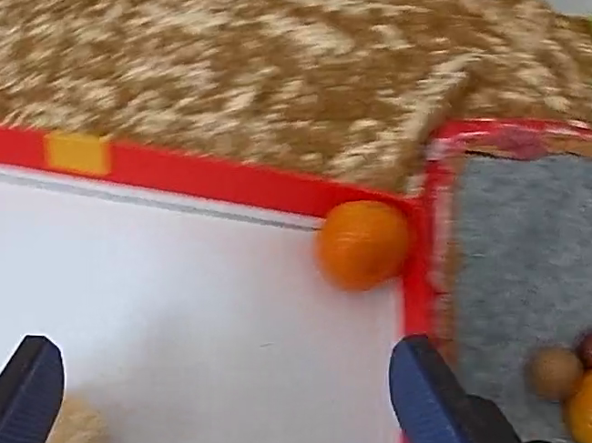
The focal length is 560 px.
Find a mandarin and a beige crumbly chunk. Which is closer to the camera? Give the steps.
Mandarin: pixel (362, 242), depth ≈ 19.3 cm
Beige crumbly chunk: pixel (71, 442), depth ≈ 15.3 cm
Depths: 15.3 < 19.3
Answer: beige crumbly chunk
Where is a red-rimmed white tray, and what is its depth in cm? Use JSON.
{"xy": [217, 170], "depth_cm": 21.5}
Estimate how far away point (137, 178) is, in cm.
22.2
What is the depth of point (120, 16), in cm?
28.9
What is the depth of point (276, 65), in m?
0.272
